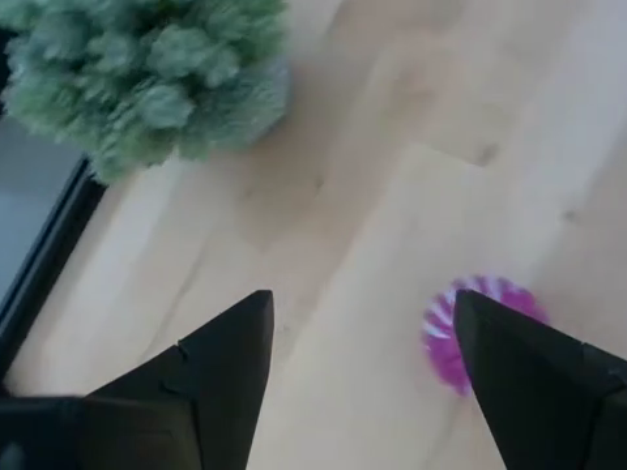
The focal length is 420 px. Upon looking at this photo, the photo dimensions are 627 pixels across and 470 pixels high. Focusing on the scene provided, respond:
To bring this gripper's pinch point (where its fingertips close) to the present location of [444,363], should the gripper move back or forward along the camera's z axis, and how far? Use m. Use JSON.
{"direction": "forward", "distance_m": 0.073}

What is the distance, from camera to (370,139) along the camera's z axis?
0.253 meters

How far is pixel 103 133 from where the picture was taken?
20.2 centimetres

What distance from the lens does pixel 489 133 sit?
0.738ft

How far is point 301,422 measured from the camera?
0.235 m

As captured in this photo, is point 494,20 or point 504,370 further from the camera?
point 494,20

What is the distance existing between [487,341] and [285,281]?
0.587 ft

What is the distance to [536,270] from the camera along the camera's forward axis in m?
0.202

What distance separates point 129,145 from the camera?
0.654 ft

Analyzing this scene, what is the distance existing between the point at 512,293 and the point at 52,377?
328 millimetres

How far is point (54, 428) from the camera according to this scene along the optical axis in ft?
0.116

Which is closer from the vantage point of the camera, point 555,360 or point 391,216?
point 555,360

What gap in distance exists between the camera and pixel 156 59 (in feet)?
0.593

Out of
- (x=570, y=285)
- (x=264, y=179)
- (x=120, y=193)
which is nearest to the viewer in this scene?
(x=570, y=285)

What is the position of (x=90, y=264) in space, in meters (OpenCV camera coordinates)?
(-0.171, 0.023, 0.330)

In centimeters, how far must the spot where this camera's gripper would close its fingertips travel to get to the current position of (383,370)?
12.7

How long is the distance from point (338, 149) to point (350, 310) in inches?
3.85

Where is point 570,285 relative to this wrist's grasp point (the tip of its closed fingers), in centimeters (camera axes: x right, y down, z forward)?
(10.8, 0.4, 8.6)

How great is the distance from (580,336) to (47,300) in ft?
1.209

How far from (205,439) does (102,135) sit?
0.181 m

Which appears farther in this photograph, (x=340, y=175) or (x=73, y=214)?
(x=73, y=214)

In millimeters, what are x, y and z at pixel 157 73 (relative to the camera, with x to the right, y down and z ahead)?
(-67, -70, 185)

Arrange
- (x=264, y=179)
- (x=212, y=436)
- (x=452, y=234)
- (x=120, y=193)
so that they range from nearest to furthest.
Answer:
(x=212, y=436)
(x=452, y=234)
(x=264, y=179)
(x=120, y=193)

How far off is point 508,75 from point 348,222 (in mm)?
120

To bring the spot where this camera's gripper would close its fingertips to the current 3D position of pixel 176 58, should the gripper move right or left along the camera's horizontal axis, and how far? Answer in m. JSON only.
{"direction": "left", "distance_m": 0.071}

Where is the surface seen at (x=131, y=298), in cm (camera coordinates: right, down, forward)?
(-13.0, 4.5, 30.6)

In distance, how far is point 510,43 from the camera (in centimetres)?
23.0
